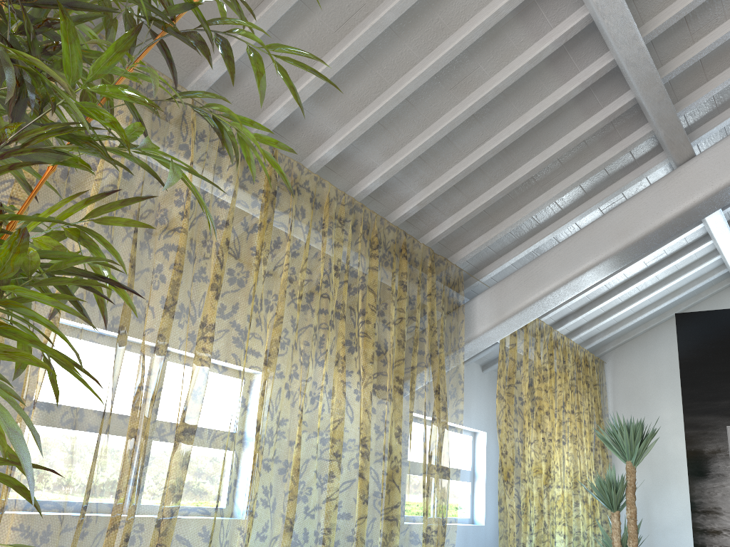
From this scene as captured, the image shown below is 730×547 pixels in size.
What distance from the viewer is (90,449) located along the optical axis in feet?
23.5

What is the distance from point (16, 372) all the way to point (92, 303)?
695 cm

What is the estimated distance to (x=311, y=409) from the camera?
8138 mm

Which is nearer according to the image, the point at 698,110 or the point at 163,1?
the point at 163,1

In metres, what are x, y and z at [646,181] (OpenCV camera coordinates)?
(2.17, -0.71, 4.86)

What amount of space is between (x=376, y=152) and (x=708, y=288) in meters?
4.93

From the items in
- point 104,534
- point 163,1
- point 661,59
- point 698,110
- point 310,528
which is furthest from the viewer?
point 310,528

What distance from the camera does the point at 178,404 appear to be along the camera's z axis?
24.9 feet

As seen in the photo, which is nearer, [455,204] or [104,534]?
[455,204]

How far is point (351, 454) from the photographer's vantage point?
8163 millimetres

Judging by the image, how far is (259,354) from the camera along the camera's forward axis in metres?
8.13

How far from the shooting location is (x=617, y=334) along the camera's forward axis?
23.7 feet

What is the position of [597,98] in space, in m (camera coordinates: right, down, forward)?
(1.46, -1.09, 3.95)

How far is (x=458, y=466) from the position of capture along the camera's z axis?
941cm

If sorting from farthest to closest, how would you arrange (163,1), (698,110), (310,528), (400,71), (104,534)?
1. (310,528)
2. (104,534)
3. (698,110)
4. (400,71)
5. (163,1)

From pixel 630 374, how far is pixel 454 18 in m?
5.39

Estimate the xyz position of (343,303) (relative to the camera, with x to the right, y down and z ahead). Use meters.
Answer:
(-0.42, 0.60, 12.62)

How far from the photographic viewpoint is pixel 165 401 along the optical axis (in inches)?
303

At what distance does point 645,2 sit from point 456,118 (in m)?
1.17

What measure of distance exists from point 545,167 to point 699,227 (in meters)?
2.12

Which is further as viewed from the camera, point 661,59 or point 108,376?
point 108,376

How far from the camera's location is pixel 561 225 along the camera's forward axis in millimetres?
4911

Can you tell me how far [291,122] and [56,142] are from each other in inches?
227
